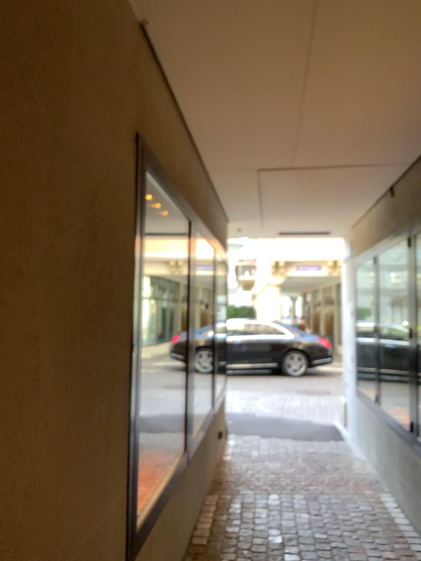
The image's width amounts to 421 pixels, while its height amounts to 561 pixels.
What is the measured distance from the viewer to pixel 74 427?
1255mm

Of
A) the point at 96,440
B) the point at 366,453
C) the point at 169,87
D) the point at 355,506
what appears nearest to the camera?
the point at 96,440

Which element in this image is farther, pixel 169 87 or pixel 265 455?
pixel 265 455

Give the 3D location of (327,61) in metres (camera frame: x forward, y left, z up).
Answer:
(2.05, -0.50, 0.94)

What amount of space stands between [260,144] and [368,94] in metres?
0.86

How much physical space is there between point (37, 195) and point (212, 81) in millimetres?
1463

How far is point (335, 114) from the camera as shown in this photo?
2.57 meters

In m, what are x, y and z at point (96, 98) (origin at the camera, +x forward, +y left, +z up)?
(1.39, 0.34, 0.53)

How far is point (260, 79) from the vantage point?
2.21 m

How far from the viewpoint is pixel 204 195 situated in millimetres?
3582

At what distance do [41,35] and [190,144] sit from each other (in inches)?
80.2

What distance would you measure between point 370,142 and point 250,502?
281 cm

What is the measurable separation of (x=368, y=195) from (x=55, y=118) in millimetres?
3711

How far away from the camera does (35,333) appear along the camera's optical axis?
1046 millimetres

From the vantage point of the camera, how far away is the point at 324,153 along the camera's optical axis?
322cm

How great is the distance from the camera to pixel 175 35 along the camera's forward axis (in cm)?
189

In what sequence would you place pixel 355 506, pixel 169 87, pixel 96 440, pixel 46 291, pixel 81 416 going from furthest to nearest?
pixel 355 506 → pixel 169 87 → pixel 96 440 → pixel 81 416 → pixel 46 291

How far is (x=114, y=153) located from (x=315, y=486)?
352 cm

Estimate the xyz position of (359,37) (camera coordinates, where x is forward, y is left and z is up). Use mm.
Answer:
(1879, -586, 956)

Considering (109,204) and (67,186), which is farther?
(109,204)

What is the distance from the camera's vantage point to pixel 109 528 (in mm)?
1527

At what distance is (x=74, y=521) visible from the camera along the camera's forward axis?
1.26m

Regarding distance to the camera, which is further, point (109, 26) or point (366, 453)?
point (366, 453)
